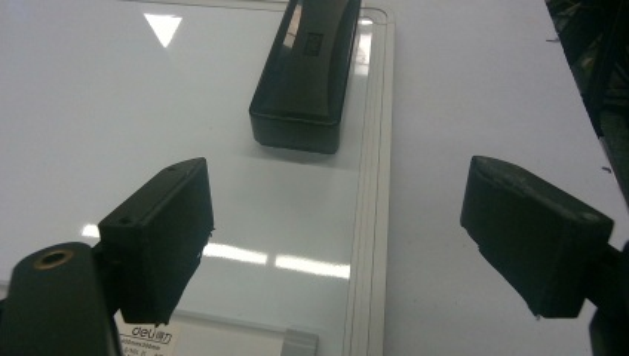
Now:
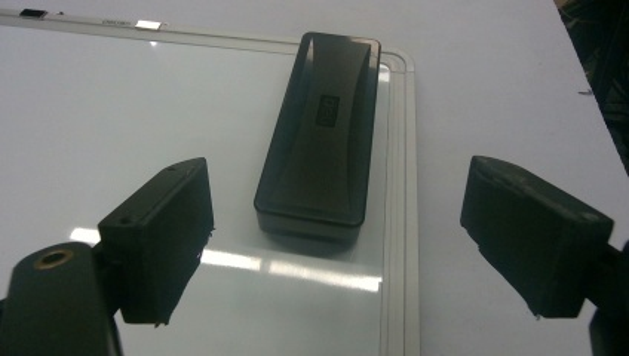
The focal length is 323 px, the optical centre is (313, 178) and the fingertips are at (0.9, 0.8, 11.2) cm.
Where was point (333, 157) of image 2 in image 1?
[316, 77]
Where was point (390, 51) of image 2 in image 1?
[373, 6]
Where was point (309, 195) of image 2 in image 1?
[295, 102]
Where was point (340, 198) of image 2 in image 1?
[321, 103]
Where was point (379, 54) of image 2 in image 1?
[360, 4]
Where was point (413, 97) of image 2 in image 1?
[392, 43]
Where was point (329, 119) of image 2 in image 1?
[314, 50]
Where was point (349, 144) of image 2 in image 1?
[330, 68]
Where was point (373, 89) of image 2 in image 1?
[353, 28]
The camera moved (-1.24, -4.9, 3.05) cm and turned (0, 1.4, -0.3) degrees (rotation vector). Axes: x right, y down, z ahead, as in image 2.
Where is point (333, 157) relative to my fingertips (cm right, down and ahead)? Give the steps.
In image 1: (316, 77)
Lens distortion: small
Corrected for the turn = (316, 77) rotated by (0, -1.4, 0.3) degrees = (309, 77)
Disparity in y = 77 - 157 = -80 px
Pixels from centre = 77 - 178 = -101 px
Depth = (focal length * move down - pixels from centre * move ahead) / disparity = (323 * (-4.9) - (-101) * 3.05) / (-80) = (-1582.7 - (-308.05)) / (-80) = -1274.65 / (-80) = 15.9 cm
Right of the camera = (x - centre x) * depth / focal length = (333 - 313) * 15.9 / 323 = 1.0 cm
Down from the camera = (y - centre y) * depth / focal length = (157 - 178) * 15.9 / 323 = -1.0 cm
Offset = (right, down, depth) - fingertips = (1.0, -1.0, 15.9) - (0.9, 0.8, 11.2) = (0.1, -1.8, 4.7) cm
Would closing now pinch that exact spot? no
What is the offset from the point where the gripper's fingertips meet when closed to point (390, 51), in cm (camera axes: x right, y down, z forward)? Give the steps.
In image 1: (373, 6)
Lens distortion: small
Corrected for the turn = (373, 6) rotated by (0, -1.4, 0.3) degrees = (366, 7)
Disparity in y = 7 - 51 = -44 px
Pixels from centre = 7 - 178 = -171 px
Depth = (focal length * move down - pixels from centre * move ahead) / disparity = (323 * (-4.9) - (-171) * 3.05) / (-44) = (-1582.7 - (-521.55)) / (-44) = -1061.15 / (-44) = 24.1 cm
Right of the camera = (x - centre x) * depth / focal length = (390 - 313) * 24.1 / 323 = 5.7 cm
Down from the camera = (y - centre y) * depth / focal length = (51 - 178) * 24.1 / 323 = -9.5 cm
Offset = (right, down, depth) - fingertips = (5.7, -9.5, 24.1) - (0.9, 0.8, 11.2) = (4.8, -10.3, 12.9) cm
Would closing now pinch that exact spot? no
